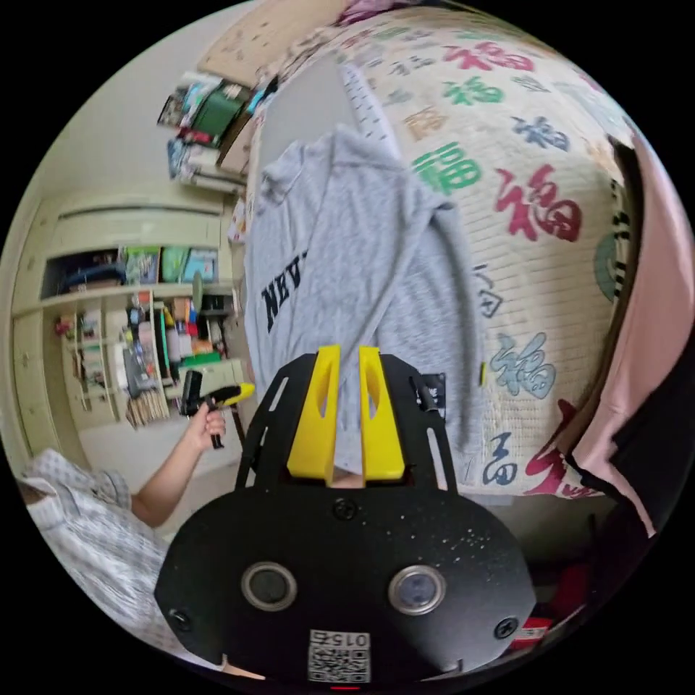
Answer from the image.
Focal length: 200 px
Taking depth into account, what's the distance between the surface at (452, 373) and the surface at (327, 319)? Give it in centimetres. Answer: Looks like 27.8 centimetres.
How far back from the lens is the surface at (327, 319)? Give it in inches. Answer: Roughly 17.6 inches from the viewpoint.
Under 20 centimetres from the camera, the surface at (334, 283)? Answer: No.
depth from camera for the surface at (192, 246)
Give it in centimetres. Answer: Its depth is about 200.2 centimetres.
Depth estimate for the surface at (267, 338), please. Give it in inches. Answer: Approximately 25.7 inches.
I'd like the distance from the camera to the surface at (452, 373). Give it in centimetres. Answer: Depth: 31.5 centimetres.
